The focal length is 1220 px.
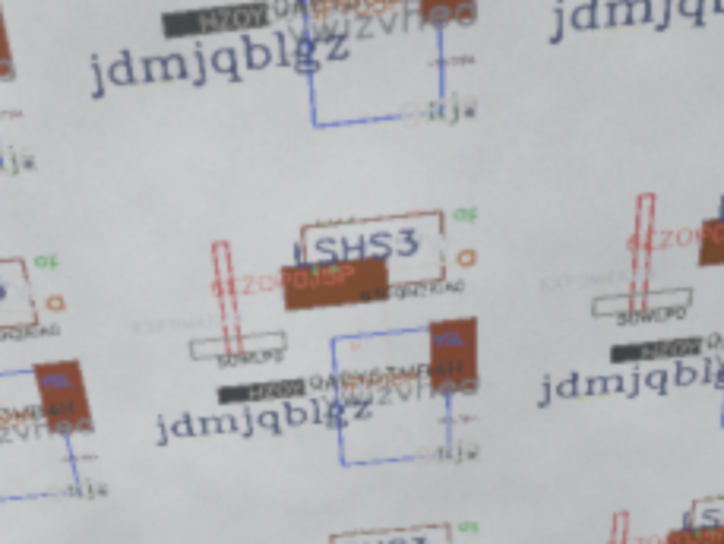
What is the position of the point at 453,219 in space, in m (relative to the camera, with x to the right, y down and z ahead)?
(0.015, -0.009, 0.208)

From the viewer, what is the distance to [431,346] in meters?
0.22

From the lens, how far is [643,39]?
19.5 cm

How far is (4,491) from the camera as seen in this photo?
229 mm

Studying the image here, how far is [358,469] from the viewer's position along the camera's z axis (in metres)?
0.23

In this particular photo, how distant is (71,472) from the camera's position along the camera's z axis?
22.8 cm

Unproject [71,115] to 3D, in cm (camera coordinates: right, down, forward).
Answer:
(-4.6, -2.5, 19.0)

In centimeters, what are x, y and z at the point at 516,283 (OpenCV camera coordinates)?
(2.6, 0.2, 21.7)

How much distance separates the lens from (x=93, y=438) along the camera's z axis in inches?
8.82

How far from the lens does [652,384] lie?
23.2cm

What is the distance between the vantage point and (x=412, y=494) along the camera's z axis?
0.788 feet

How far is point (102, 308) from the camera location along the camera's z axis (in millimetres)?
209
